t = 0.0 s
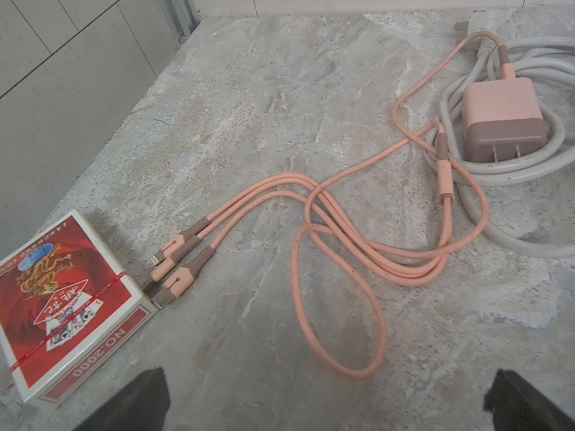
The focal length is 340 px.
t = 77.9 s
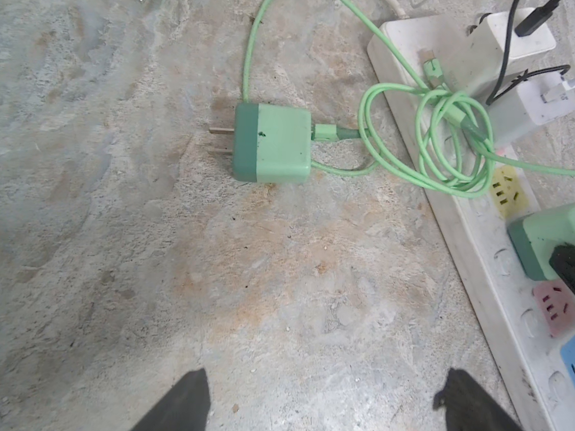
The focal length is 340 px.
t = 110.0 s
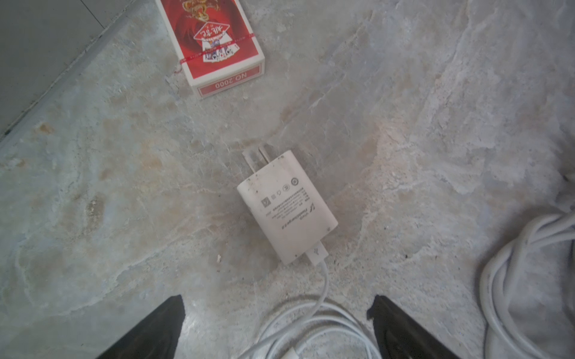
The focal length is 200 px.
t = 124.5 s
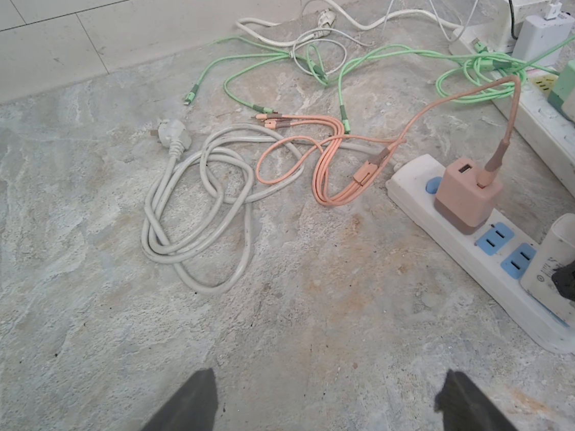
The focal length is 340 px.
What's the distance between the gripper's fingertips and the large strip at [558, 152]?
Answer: roughly 34.7 cm
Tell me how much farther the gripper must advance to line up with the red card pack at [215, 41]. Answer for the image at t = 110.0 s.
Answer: roughly 11.8 cm
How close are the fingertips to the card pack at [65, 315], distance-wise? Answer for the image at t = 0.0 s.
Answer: roughly 15.2 cm
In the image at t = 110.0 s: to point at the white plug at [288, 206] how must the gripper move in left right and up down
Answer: right: 0.5 cm, up: 1.8 cm
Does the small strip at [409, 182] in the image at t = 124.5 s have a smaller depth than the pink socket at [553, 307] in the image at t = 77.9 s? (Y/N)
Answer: N
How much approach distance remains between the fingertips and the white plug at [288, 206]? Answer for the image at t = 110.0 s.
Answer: roughly 5.1 cm
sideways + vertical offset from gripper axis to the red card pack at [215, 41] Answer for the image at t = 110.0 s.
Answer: left: 4.8 cm, up: 11.2 cm
